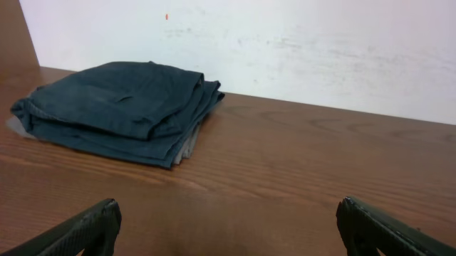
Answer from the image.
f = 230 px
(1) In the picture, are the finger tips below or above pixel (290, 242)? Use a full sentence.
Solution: The finger tips appear above pixel (290, 242) in the picture.
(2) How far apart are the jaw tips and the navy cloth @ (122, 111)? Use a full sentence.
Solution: Right now, the navy cloth @ (122, 111) is 31.4 centimetres from the gripper tips.
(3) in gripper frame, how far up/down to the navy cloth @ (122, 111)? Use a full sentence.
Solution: The TCP, moving up or down in the gripper's own frame to center on the navy cloth @ (122, 111), needs to go 6.0 centimetres down.
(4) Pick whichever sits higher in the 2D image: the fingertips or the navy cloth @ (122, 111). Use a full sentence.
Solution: The navy cloth @ (122, 111) is higher in the 2D image.
